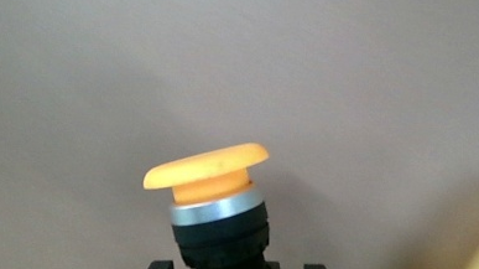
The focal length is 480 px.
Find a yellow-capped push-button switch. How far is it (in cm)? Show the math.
Location: (211, 175)
Opposite edges: (202, 153), (213, 200)
Size in the image = sqrt((213 - 202)^2 + (200 - 153)^2) = 48 px
Real size ≈ 1.4 cm
Depth = focal length * real size / size in the image = 480 * 1.4 / 48 = 14.0 cm
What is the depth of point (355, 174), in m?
0.227
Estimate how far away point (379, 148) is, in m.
0.226
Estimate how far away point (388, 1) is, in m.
0.222
